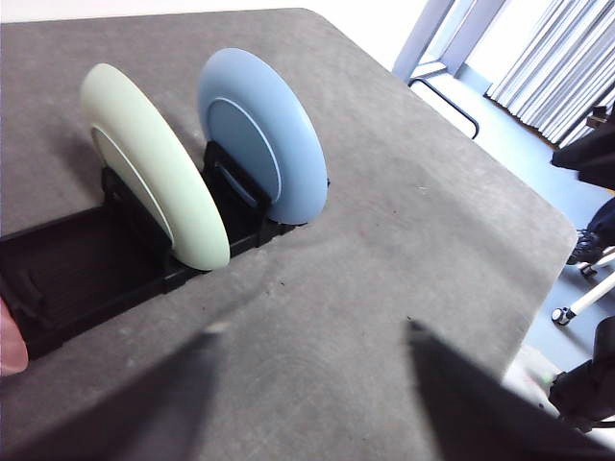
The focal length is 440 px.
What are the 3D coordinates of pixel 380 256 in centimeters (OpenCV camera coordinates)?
(8.9, 3.6, 59.6)

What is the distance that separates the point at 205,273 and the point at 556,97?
350.1cm

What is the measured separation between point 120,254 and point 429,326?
1.204 feet

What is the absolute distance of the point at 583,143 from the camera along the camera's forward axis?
379 mm

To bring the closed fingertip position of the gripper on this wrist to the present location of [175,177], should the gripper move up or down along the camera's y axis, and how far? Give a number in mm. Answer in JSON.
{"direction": "up", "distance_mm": 68}

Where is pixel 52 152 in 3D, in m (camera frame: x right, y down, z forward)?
(-0.298, -0.090, 0.499)

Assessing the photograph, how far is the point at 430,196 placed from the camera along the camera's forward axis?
74.0cm

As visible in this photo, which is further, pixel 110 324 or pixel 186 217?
pixel 110 324

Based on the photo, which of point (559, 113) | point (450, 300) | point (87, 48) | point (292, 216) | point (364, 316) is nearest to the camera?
point (292, 216)

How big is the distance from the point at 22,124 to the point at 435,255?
1.832 ft

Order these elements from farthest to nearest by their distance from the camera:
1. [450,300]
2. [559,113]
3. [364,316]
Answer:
[559,113], [450,300], [364,316]

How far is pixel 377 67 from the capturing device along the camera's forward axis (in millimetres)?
1002

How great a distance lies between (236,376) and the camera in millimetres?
409

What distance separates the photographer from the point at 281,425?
1.291 feet

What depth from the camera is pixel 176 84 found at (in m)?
0.671

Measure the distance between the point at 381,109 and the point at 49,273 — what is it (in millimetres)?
672

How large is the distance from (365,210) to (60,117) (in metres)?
0.418

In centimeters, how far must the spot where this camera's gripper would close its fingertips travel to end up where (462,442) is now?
4.9

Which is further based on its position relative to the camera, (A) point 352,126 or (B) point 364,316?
(A) point 352,126

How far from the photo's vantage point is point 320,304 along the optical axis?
501mm

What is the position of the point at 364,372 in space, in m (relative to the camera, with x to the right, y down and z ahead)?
(0.053, 0.150, 0.464)

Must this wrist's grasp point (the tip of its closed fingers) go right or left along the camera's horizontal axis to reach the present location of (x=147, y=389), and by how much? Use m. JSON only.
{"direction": "left", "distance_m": 0.034}

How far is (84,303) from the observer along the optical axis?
0.394 meters

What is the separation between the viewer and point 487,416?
0.246 feet

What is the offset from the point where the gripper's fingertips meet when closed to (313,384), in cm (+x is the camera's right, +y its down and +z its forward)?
(-0.2, 12.3, 30.9)

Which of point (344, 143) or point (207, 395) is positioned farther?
point (344, 143)

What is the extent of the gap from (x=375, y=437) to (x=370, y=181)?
39.9 centimetres
